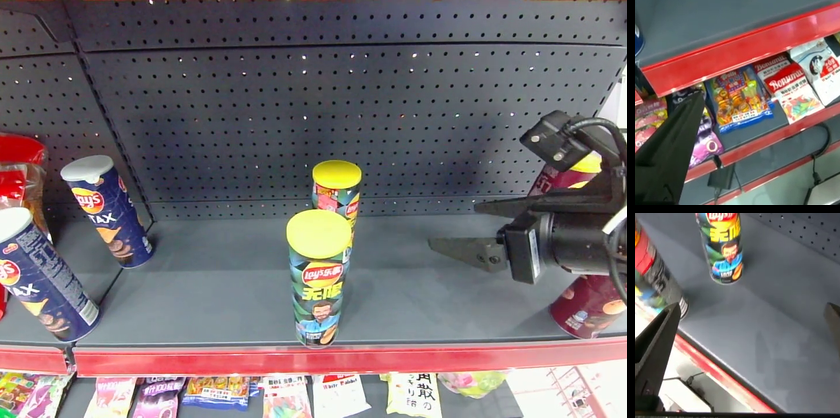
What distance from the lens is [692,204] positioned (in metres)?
0.953

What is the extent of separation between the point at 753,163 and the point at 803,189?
28.8cm

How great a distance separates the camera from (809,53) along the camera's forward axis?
694 millimetres

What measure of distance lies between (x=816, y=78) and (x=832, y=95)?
0.243 ft

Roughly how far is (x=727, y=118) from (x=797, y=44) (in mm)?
388

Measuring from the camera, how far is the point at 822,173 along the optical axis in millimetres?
1027

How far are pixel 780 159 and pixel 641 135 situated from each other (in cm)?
60.5

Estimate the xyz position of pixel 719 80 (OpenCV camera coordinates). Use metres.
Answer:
(-0.053, -0.069, 0.703)

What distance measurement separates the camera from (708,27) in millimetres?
285

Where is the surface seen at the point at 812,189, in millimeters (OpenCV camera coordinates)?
(298, 348, 820)

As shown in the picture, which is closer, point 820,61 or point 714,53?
point 714,53

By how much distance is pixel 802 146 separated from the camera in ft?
3.326

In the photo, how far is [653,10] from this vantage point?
12.39 inches

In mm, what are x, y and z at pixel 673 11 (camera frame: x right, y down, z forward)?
(-84, -121, 309)

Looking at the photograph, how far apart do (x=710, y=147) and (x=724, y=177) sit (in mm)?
369

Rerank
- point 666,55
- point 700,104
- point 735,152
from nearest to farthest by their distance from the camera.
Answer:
point 700,104 < point 666,55 < point 735,152

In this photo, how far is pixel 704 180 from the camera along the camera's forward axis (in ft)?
3.156

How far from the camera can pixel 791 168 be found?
1.011 meters

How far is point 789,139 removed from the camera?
3.389 ft

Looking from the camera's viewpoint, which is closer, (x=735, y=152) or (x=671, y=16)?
(x=671, y=16)

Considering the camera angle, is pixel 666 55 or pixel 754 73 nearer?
pixel 666 55

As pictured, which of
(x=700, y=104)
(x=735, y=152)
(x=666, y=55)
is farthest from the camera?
(x=735, y=152)

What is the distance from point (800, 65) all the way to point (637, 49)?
519mm
